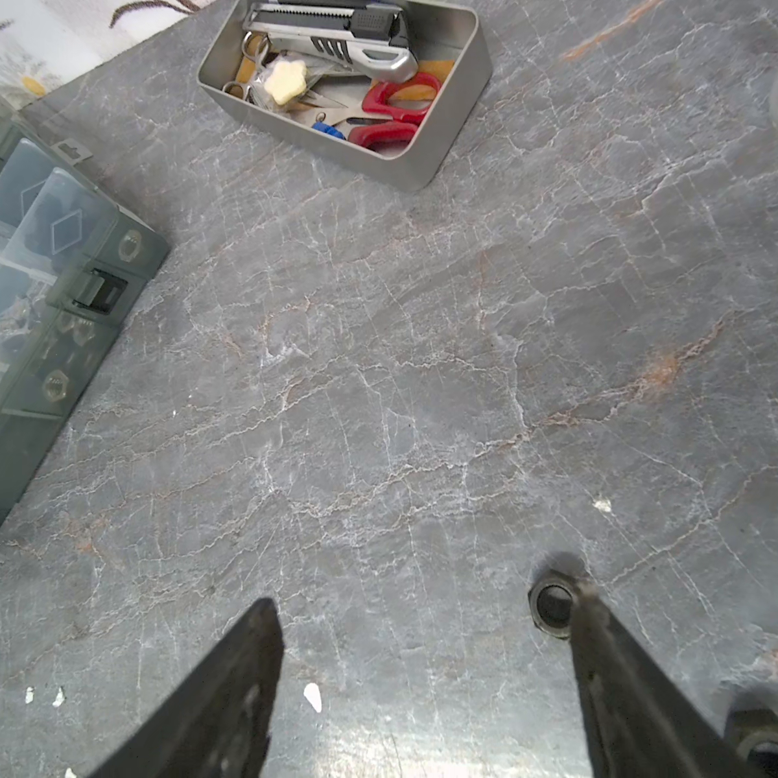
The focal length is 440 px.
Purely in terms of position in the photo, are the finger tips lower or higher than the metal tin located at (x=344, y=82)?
lower
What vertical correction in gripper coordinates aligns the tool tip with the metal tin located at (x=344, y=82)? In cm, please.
up by 11.9 cm
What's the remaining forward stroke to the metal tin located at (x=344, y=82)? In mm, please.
284 mm
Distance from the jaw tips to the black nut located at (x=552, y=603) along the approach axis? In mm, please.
60 mm
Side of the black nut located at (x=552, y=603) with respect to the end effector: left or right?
right
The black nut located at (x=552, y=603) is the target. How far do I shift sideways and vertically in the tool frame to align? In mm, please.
right by 55 mm, then down by 74 mm
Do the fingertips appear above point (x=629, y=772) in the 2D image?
yes
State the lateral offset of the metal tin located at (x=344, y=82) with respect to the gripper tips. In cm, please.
left by 4.9 cm
